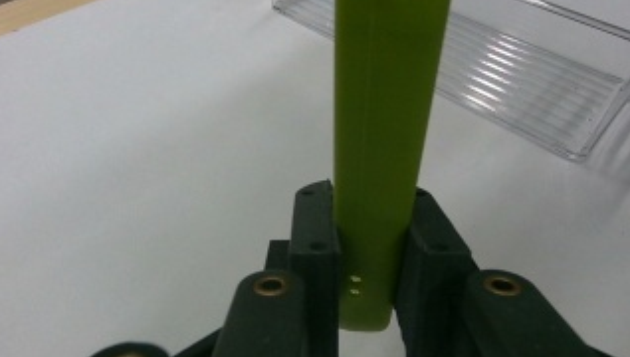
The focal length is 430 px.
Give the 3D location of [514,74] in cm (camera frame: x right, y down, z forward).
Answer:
(13.6, -7.1, 29.0)

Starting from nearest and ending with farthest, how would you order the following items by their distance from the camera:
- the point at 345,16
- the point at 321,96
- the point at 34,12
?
the point at 345,16
the point at 321,96
the point at 34,12

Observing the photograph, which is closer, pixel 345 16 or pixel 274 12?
pixel 345 16

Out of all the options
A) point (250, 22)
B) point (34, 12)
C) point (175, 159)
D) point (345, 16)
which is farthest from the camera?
point (34, 12)

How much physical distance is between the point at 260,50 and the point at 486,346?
279 mm

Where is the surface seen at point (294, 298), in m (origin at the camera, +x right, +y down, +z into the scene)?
(-0.003, 0.019, 0.068)

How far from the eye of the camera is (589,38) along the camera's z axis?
0.283 metres

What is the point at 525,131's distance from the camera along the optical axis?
25.4cm

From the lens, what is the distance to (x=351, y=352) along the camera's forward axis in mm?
170

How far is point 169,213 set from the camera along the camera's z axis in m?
0.214

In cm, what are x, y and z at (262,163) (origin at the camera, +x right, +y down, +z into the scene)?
(-2.8, -0.8, 23.6)

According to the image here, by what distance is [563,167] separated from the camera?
23.7 centimetres

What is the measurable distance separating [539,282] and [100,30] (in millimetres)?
332

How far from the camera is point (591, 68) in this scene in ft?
0.956

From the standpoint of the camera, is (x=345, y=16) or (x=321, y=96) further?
(x=321, y=96)

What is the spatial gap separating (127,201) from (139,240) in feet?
0.086

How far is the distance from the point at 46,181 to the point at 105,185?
0.032 meters

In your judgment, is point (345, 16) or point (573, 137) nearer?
point (345, 16)

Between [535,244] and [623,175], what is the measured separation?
0.079m

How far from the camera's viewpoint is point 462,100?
27.2cm

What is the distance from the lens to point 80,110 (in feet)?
0.864

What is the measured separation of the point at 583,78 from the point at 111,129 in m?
0.305

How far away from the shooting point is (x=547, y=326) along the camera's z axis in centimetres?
6.0
